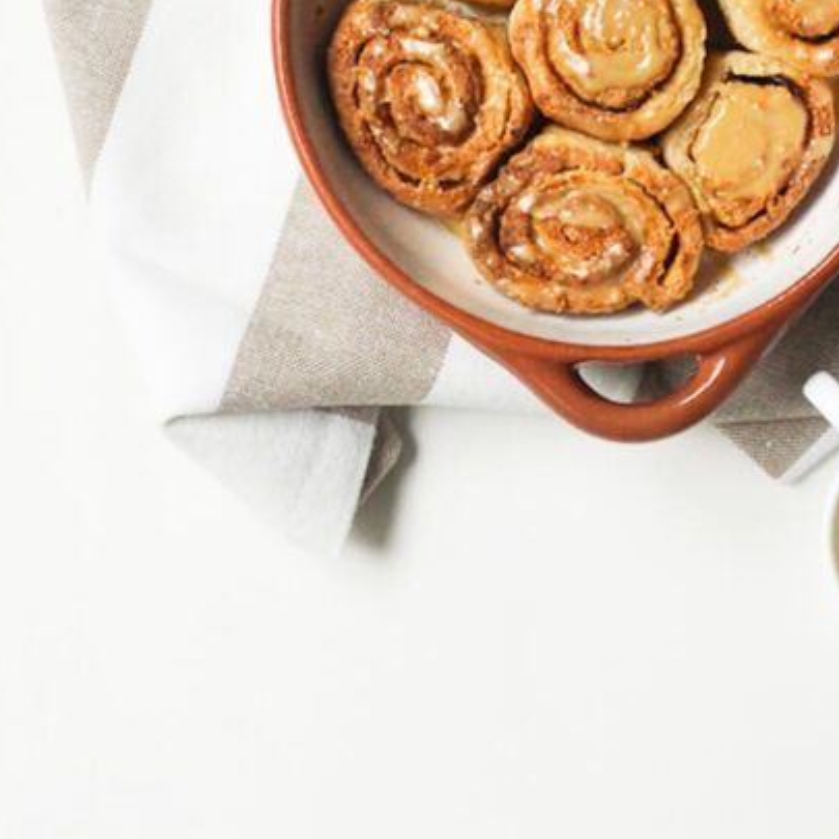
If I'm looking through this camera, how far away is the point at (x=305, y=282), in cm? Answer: Around 96.7 cm
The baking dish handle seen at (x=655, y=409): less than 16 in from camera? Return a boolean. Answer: False
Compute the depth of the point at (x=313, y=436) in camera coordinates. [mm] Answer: Around 984 mm
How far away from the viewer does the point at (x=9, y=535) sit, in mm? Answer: Around 1023 mm
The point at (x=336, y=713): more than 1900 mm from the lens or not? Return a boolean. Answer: False
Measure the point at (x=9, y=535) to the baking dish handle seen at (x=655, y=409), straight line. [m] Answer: Around 0.247 m
